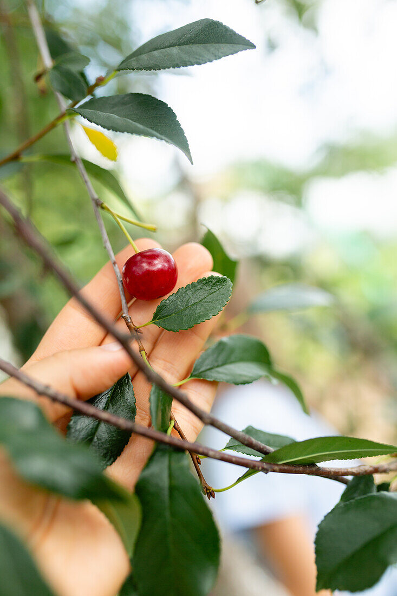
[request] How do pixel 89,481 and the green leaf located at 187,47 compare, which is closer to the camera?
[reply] pixel 89,481
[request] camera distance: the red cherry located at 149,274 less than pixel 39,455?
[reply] No
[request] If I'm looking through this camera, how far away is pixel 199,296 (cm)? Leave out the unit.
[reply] 16.4
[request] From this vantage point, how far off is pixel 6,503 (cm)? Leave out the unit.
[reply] 12.8
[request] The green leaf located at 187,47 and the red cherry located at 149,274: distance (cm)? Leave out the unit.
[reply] 7.5
